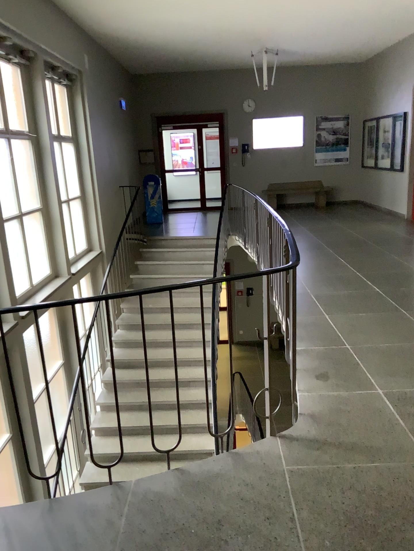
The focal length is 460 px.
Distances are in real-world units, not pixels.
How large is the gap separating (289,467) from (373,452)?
437 mm

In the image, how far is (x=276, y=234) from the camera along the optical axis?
401cm

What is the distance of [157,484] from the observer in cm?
209

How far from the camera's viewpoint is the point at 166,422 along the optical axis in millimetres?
2195

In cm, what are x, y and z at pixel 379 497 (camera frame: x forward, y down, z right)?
(197, 98, 75)

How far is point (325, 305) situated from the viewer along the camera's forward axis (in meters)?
4.37

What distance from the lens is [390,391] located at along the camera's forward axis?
2.80 meters

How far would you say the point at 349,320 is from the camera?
3.99 metres

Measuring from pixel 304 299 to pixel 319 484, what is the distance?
263 cm

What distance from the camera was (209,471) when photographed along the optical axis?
2.18 m

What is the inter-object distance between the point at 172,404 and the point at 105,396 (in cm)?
33

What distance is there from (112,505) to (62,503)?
0.74ft

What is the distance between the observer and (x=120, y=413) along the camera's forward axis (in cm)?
211

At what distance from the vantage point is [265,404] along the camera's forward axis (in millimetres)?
2451

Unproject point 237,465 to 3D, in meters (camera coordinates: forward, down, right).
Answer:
(2.21, 0.95, 0.15)

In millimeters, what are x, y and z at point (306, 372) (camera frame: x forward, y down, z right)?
(3100, 698, 678)
